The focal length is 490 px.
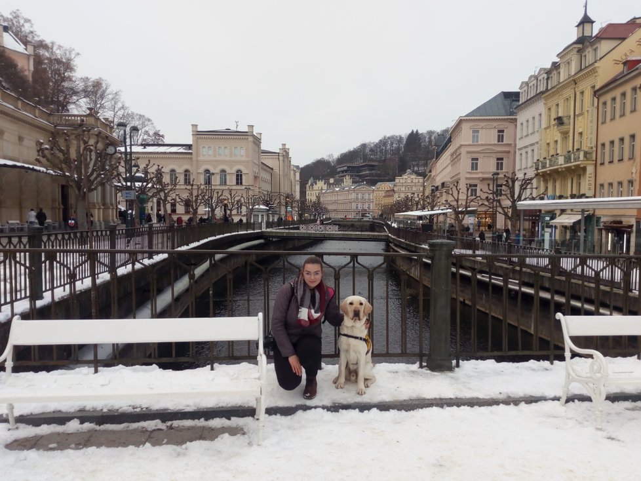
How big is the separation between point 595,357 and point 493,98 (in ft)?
223

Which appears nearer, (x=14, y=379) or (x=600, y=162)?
(x=14, y=379)

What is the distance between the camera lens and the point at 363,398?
4500 mm

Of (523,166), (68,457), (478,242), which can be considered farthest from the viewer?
(523,166)

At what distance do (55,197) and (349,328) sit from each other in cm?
3575

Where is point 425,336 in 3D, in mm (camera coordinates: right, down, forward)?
(3876, 3560, 18094)

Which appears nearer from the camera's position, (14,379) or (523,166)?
(14,379)

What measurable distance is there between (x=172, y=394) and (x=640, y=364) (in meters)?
4.31

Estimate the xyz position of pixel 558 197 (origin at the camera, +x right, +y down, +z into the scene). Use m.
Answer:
(20.12, -3.63, 41.31)

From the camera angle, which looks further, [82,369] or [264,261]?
[264,261]

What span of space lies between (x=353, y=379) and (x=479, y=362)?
1.62 m

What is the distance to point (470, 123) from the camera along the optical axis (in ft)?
205

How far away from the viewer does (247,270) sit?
18.0 ft

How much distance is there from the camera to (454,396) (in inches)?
180

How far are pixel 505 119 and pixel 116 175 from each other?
4910 centimetres

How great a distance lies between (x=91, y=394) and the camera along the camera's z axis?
3646 mm

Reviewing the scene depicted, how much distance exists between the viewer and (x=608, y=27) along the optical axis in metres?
36.4

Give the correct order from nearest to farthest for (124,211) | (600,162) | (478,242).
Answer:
(478,242) → (600,162) → (124,211)

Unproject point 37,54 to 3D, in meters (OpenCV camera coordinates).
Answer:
(-28.65, -18.89, 49.44)

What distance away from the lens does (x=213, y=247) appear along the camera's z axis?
3027cm

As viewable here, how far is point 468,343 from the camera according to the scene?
17594 mm

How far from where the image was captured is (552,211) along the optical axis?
37.6 meters

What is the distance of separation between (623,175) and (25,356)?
33.8 metres
